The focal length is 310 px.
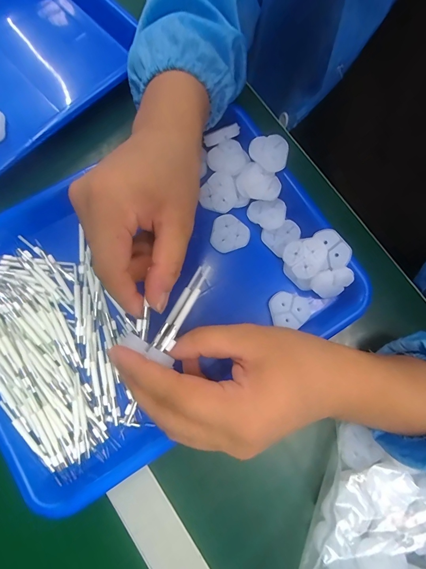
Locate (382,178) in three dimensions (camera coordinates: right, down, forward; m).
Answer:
(0.197, -0.123, 0.365)

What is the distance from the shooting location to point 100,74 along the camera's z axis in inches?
14.03

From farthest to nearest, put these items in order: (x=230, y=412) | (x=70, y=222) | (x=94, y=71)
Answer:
(x=94, y=71) → (x=70, y=222) → (x=230, y=412)

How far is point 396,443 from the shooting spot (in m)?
0.240

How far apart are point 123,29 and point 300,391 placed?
0.448 metres

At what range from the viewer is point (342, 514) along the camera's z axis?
9.54 inches

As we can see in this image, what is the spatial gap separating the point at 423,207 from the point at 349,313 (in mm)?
183

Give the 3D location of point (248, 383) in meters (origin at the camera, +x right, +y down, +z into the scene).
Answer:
(0.020, 0.057, 0.182)

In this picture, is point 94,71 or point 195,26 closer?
point 195,26

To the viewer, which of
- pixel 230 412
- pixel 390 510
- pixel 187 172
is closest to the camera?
pixel 230 412

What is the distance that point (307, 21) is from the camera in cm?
28.7

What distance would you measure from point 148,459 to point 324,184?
32.5 centimetres

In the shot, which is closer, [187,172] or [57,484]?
[187,172]

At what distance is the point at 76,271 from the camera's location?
0.963 ft

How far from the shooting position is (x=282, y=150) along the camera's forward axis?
0.295 m

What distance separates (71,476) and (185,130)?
28.6cm

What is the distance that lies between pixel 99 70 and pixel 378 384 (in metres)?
0.417

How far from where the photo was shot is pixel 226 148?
31.1 centimetres

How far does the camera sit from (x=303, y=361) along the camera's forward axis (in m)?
0.201

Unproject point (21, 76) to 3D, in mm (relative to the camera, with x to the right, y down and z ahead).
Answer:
(-209, -228, 345)

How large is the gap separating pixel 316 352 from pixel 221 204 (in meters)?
0.166

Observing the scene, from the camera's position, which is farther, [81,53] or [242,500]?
[81,53]

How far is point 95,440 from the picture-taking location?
26.4 centimetres
